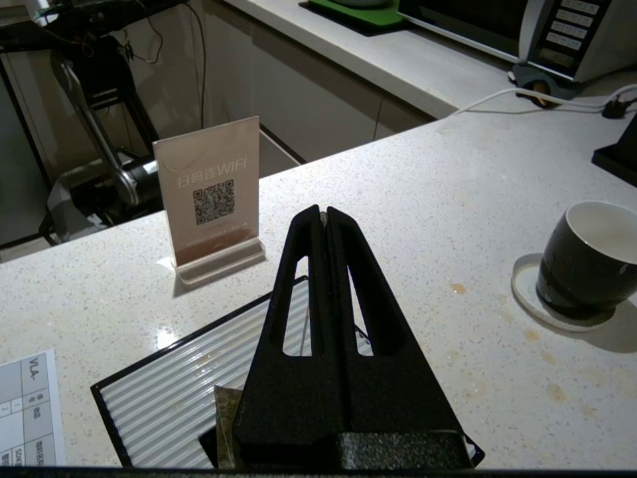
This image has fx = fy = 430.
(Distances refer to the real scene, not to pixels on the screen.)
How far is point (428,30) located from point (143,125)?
81.9 centimetres

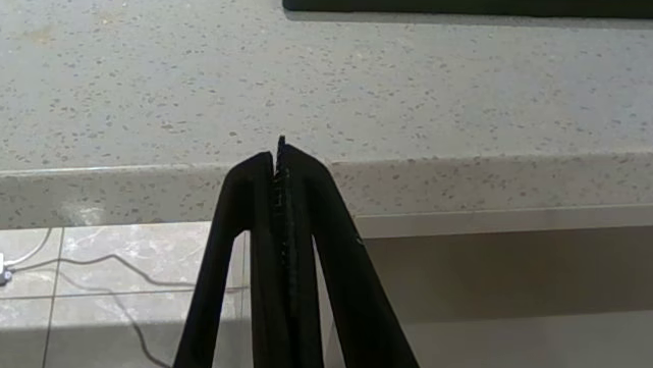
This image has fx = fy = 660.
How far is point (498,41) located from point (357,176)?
15.6 centimetres

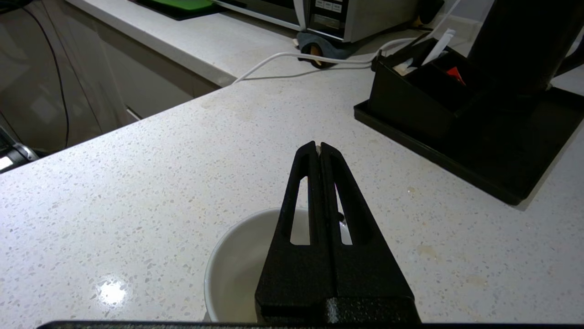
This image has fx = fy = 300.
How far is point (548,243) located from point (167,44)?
74.3 centimetres

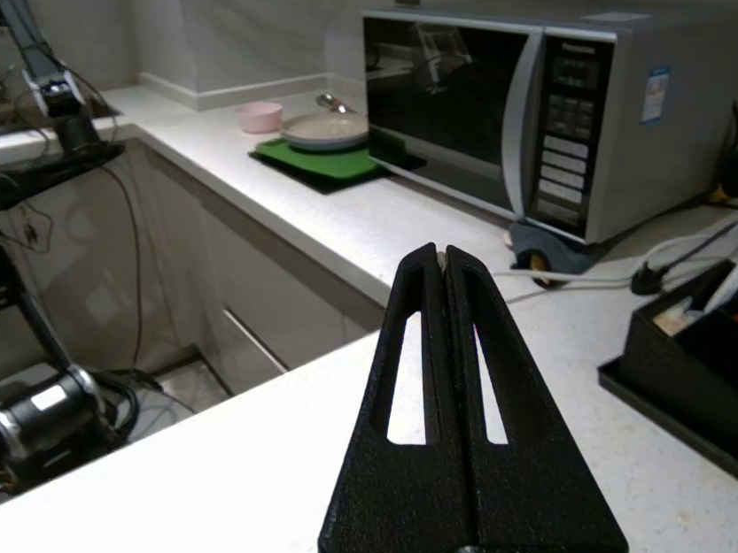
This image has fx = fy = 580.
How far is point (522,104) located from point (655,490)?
47.5 centimetres

